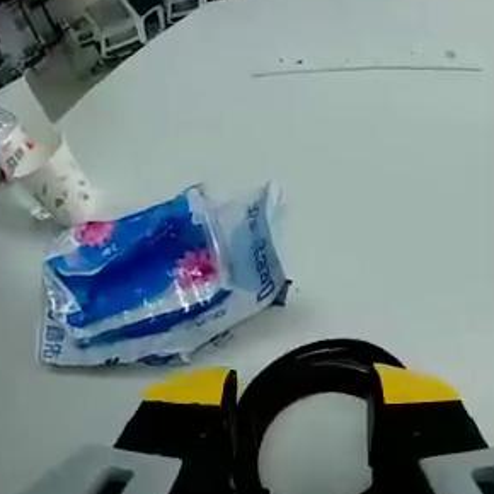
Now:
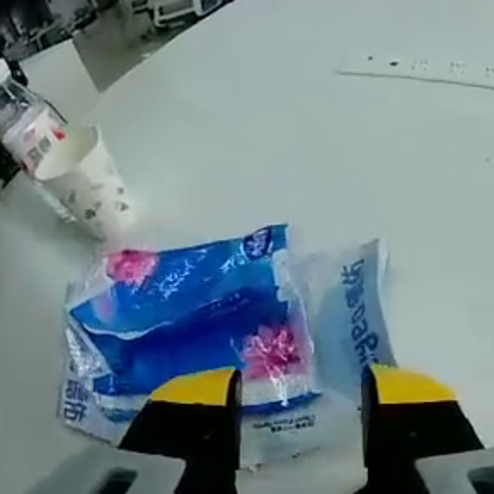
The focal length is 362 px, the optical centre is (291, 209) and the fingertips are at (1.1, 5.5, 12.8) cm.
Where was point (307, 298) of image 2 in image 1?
[219, 229]
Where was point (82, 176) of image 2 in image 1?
[51, 170]
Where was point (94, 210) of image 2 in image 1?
[62, 199]
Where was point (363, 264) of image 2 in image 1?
[261, 202]
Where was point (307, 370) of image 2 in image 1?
[220, 277]
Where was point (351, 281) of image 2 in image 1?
[253, 215]
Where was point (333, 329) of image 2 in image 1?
[240, 250]
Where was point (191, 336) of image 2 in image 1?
[137, 264]
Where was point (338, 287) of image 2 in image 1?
[243, 221]
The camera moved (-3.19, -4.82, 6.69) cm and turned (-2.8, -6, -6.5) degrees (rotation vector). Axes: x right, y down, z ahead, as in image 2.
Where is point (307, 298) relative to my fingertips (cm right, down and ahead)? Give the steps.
Same point in image 1: (219, 229)
Lens distortion: small
With the camera's turn undone = (219, 229) rotated by (2.8, 6, 6.5) degrees = (257, 205)
Disparity in y = 205 - 298 = -93 px
Pixels from centre = 205 - 209 = -4 px
Depth = (focal length * move down - pixels from centre * move ahead) / disparity = (362 * (-4.82) - (-4) * 6.69) / (-93) = (-1744.84 - (-26.76)) / (-93) = -1718.08 / (-93) = 18.5 cm
Right of the camera: about 0.8 cm
Down from the camera: about 4.7 cm
From the fingertips = (right, down, depth) - fingertips = (0.8, 4.7, 18.5) - (1.1, 5.5, 12.8) = (-0.3, -0.8, 5.7) cm
Would closing now pinch that exact spot? no
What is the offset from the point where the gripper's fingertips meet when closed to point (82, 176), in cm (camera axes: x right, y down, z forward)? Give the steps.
Same point in image 1: (51, 170)
Lens distortion: too large to triangulate
Estimated depth: about 23.0 cm
Right of the camera: about -15.1 cm
Down from the camera: about -2.4 cm
From the fingertips = (right, down, depth) - fingertips = (-15.1, -2.4, 23.0) - (1.1, 5.5, 12.8) = (-16.2, -7.9, 10.2) cm
Would closing now pinch that exact spot? no
